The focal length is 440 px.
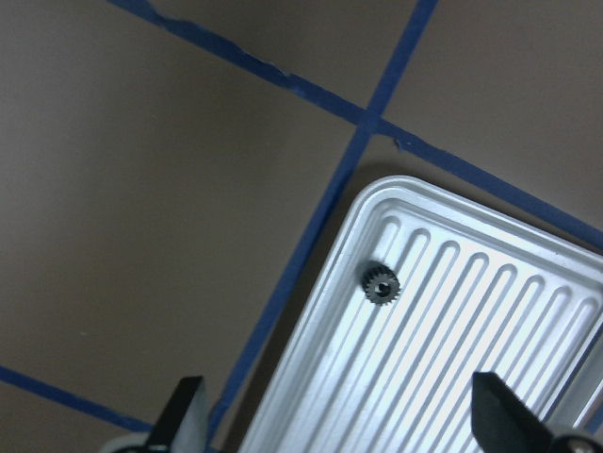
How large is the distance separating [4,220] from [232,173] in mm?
137

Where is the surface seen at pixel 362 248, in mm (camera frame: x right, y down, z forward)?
(35, 13, 264)

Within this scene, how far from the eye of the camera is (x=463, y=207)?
0.258 metres

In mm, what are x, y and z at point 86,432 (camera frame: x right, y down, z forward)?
(-145, 137, 290)

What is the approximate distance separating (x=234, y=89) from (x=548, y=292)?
0.227 meters

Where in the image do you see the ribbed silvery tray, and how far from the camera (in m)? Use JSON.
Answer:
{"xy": [443, 377], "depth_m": 0.286}

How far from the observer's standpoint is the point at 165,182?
25.3cm

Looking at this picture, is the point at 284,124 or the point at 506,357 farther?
the point at 506,357

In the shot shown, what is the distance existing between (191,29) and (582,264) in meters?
0.267

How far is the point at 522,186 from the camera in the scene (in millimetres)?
260

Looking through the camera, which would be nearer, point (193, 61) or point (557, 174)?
point (193, 61)

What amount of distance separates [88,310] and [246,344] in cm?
10.0

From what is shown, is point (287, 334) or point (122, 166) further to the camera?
point (287, 334)

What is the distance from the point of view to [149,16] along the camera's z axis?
0.232m

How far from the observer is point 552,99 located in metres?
0.248

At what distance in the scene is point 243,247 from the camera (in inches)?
10.37

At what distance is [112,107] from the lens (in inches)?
9.54

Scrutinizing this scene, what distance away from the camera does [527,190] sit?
260 mm
